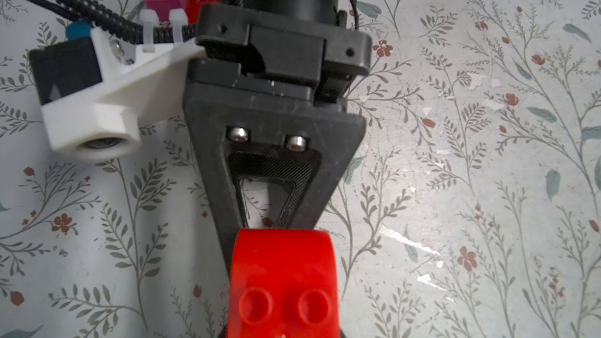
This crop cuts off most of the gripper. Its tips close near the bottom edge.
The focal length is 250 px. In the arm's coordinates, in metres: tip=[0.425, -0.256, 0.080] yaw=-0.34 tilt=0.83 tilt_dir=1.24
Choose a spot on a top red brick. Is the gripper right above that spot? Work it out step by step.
Top red brick: pixel (282, 319)
Spot straight below the gripper: (279, 335)
Offset right in the image: about 0.001 m
Offset up in the image: about 0.007 m
Image right, in the arm's axes = (cos(yaw), sin(yaw)) = (cos(-0.34), sin(-0.34)) = (0.943, -0.333)
Image up, in the arm's axes = (-sin(yaw), cos(yaw)) = (0.333, 0.943)
Move = offset right * image right + offset up * image up = 0.001 * (0.943, -0.333) + 0.007 * (0.333, 0.943) = (0.003, 0.006) m
Goal = tip + move = (0.425, -0.256) + (0.003, 0.006) = (0.428, -0.250) m
Length of the move = sqrt(0.003^2 + 0.006^2) = 0.007 m
Lined up (within 0.02 m)? 0.007 < 0.02, so yes
